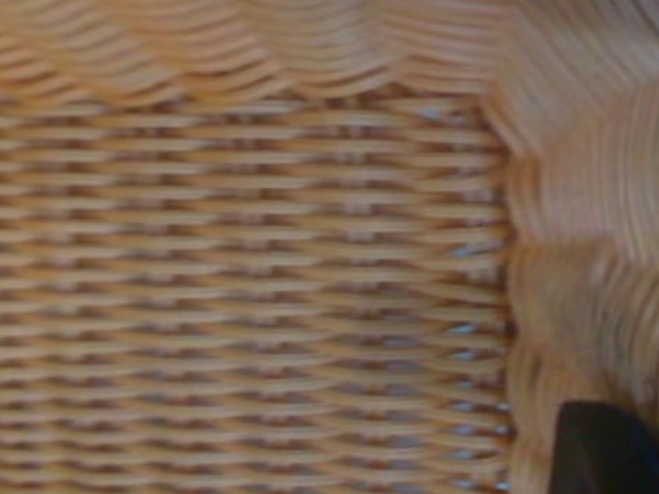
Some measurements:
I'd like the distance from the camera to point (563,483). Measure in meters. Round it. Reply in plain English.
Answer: Measured from the camera, point (563,483) is 0.12 m away.
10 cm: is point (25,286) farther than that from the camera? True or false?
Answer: true
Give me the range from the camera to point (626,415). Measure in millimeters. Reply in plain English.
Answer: From the lens, point (626,415) is about 117 mm away.
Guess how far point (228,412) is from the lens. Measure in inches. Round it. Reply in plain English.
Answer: The estimated depth of point (228,412) from the camera is 8 in.
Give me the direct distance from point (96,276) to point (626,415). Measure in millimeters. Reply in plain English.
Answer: Straight-line distance, point (96,276) to point (626,415): 129 mm.
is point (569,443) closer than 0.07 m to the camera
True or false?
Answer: false
